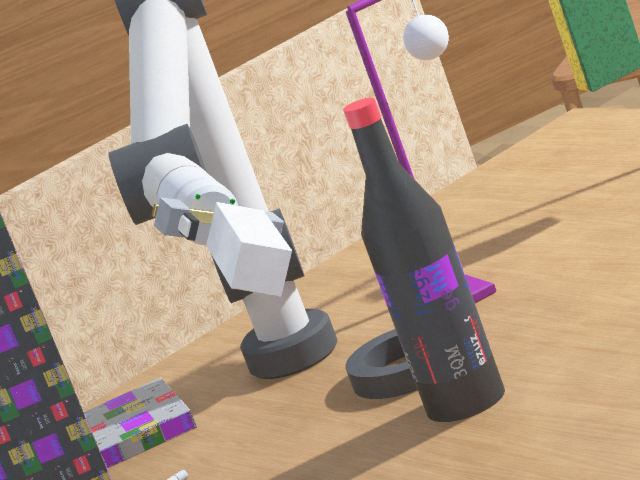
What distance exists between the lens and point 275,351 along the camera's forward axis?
7.570ft

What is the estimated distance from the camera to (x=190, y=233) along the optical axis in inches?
78.17

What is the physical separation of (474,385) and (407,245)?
0.15 m

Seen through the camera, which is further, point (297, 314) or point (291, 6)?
point (291, 6)

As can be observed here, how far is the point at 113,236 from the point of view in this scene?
2734mm

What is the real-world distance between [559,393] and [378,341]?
263 millimetres

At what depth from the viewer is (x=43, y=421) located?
7.098 ft

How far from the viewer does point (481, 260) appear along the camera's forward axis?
8.005ft

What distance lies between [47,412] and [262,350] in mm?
257

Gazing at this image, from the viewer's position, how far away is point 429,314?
203.4 cm

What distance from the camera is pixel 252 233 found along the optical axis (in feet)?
6.34

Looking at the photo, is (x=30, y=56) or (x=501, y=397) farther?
(x=30, y=56)

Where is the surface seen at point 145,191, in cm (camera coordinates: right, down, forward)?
(-16.4, -4.6, 213.7)

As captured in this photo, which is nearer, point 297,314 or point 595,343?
point 595,343

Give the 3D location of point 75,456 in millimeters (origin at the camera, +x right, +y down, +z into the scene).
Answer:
(-234, 207, 2179)

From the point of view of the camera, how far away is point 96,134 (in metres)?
4.89

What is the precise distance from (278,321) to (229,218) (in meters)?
0.37
